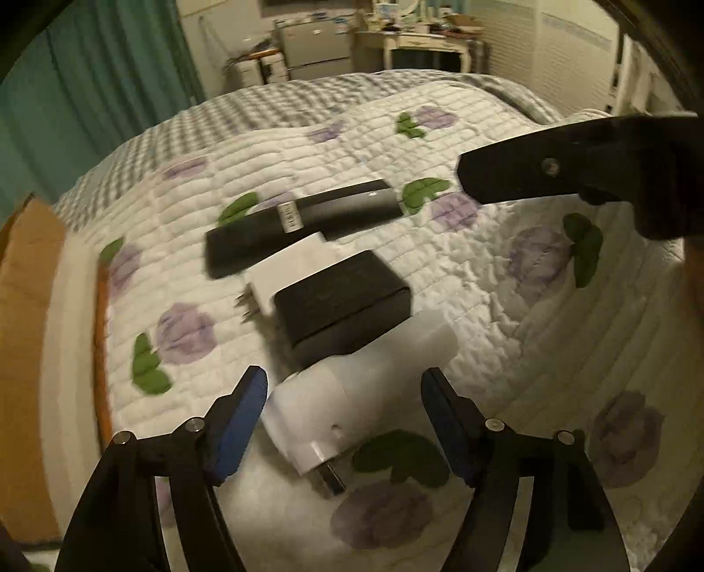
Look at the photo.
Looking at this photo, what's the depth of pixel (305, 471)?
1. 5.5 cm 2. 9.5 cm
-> 2
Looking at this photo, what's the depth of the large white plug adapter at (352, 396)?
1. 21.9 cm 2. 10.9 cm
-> 2
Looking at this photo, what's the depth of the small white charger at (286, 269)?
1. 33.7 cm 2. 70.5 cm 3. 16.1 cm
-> 3
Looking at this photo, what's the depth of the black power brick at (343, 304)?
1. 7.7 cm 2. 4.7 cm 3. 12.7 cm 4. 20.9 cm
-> 3
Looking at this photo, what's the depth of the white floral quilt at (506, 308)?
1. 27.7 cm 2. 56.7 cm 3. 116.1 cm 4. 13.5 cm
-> 4
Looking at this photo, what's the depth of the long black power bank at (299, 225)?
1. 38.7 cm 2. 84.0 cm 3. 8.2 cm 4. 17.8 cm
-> 4
